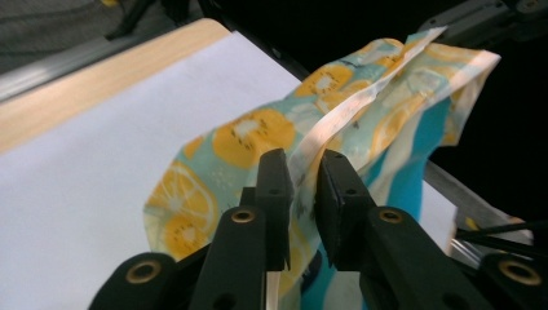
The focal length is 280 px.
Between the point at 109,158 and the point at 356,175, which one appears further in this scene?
the point at 109,158

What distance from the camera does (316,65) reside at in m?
1.41

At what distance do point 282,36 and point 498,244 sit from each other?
4.525 ft

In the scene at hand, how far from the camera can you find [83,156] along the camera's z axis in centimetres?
31.7

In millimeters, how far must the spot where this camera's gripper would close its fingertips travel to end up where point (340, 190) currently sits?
36

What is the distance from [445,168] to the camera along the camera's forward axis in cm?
142.8

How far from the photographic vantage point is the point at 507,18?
0.452 ft

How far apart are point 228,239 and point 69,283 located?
0.934 feet

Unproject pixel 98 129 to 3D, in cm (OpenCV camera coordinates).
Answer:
(-21.2, -3.0, 33.9)

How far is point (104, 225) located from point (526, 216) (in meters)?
1.78

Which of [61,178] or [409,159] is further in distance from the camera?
[61,178]

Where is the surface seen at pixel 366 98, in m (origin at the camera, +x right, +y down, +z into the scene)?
(0.037, -0.022, 0.110)

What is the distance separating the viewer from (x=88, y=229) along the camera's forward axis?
0.934ft

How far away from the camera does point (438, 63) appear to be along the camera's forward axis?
0.13m

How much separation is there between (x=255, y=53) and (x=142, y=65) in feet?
0.62

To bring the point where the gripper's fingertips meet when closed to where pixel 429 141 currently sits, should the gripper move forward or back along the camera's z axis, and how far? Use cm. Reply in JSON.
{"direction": "forward", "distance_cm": 2.0}

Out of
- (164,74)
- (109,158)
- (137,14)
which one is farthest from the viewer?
(137,14)

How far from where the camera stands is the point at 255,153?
139 millimetres

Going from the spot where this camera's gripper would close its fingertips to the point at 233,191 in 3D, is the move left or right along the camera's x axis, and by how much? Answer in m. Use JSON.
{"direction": "left", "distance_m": 0.033}

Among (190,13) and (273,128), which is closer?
(273,128)

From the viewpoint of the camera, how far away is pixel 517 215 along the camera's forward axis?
54.15 inches

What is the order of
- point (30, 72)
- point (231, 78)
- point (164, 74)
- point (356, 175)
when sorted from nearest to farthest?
point (356, 175) → point (164, 74) → point (231, 78) → point (30, 72)

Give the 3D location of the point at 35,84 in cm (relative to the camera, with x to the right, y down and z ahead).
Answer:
(-85.6, -25.3, 100.1)

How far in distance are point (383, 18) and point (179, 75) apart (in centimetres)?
91.2

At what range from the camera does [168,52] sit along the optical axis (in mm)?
447

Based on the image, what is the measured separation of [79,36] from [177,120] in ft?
3.75

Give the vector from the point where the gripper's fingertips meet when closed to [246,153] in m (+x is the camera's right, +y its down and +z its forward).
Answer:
(-0.025, -0.007, 0.033)
